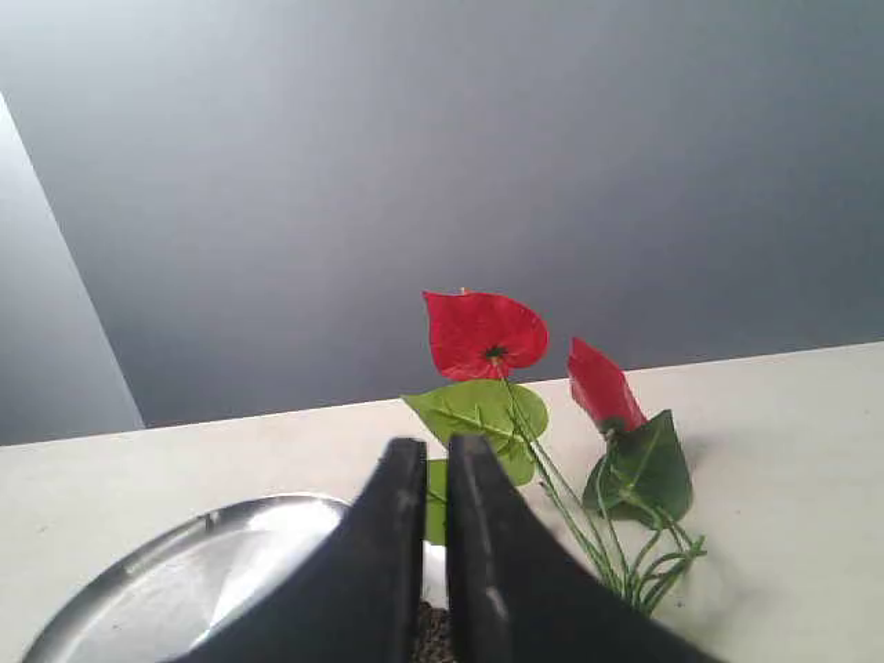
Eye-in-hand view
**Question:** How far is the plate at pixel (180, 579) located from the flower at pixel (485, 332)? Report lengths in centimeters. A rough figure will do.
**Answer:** 31 centimeters

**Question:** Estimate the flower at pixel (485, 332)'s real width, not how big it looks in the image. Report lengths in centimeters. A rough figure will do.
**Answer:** 9 centimeters

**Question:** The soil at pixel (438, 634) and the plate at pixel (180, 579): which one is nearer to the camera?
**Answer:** the soil

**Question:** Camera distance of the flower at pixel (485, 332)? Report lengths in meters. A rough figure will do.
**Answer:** 0.54 meters

